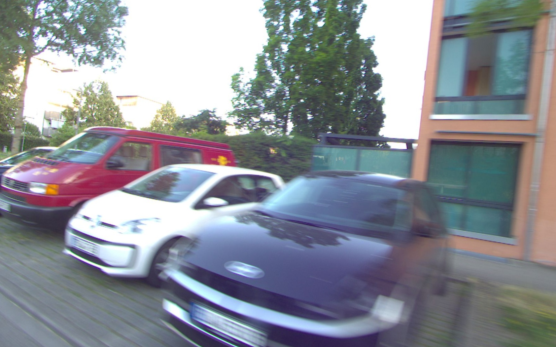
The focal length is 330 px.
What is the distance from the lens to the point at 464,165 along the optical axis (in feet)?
28.2

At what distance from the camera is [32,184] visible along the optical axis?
507 cm

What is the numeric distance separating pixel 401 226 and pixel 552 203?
6501mm

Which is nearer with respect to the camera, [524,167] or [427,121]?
[524,167]

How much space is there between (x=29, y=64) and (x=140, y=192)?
7519 mm

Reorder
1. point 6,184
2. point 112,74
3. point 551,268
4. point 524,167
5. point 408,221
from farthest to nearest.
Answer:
point 112,74 > point 524,167 > point 551,268 > point 6,184 > point 408,221

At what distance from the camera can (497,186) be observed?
814 centimetres

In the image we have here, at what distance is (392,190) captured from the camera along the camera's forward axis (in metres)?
3.41

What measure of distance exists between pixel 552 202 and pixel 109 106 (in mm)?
48860

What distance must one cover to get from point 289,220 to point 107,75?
36.0ft

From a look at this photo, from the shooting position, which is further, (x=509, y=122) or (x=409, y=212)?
(x=509, y=122)

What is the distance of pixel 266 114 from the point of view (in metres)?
15.6

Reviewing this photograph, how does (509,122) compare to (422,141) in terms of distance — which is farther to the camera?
(422,141)

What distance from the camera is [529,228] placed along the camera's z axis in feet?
24.5

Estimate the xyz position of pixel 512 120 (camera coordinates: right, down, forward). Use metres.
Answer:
(5.57, -1.21, 7.83)

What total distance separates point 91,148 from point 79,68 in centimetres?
750

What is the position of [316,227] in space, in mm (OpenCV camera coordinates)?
(340, 457, 2914)

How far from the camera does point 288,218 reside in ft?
9.99

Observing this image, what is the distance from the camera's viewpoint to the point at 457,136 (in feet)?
27.6

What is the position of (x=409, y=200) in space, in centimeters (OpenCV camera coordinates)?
(128, 26, 320)

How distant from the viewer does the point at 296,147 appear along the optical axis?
1106cm

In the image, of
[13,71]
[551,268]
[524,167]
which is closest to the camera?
[551,268]

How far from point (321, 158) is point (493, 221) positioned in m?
5.00
